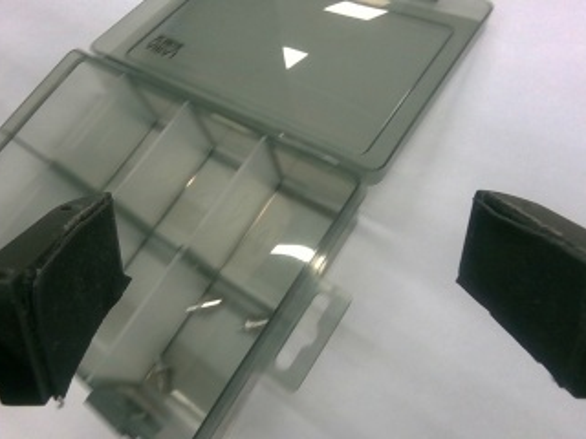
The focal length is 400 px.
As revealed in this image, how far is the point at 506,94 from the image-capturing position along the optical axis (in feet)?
0.703

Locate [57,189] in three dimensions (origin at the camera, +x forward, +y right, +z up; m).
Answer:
(0.206, -0.128, 0.016)

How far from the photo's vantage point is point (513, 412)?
160 millimetres

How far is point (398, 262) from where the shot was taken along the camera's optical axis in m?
0.191

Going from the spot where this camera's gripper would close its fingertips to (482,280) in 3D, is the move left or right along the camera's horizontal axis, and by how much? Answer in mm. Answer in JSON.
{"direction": "right", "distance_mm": 42}

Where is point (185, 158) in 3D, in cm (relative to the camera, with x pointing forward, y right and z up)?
(21.3, -5.9, 3.3)

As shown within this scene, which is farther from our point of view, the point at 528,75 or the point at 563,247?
the point at 528,75

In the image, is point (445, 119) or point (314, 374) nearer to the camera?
point (314, 374)

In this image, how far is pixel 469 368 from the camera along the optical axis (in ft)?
0.554

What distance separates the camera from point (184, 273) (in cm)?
17.3

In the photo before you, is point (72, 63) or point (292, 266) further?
point (72, 63)

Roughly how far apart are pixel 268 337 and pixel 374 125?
130mm

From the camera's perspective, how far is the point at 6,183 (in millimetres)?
218

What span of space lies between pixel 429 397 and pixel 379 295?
0.150ft

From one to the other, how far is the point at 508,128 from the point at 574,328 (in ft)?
0.530

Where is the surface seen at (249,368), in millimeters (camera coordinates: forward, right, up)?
(144, -16, -55)

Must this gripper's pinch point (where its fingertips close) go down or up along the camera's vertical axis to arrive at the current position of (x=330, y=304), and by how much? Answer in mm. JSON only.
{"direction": "down", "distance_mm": 24}

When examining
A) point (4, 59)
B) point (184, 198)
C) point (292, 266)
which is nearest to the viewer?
point (292, 266)

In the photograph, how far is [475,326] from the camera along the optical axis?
175 millimetres

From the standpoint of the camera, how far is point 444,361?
0.562 ft

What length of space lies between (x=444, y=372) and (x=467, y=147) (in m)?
0.109

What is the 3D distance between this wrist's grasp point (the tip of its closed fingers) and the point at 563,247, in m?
0.062

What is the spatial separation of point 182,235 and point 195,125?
5.9 centimetres

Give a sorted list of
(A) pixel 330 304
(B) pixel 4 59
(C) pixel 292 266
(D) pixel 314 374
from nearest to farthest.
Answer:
(A) pixel 330 304, (D) pixel 314 374, (C) pixel 292 266, (B) pixel 4 59

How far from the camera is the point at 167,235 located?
0.702ft

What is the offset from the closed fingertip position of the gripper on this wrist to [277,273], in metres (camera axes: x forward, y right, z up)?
(0.085, -0.008, -0.018)

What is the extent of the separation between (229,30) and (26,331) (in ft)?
0.835
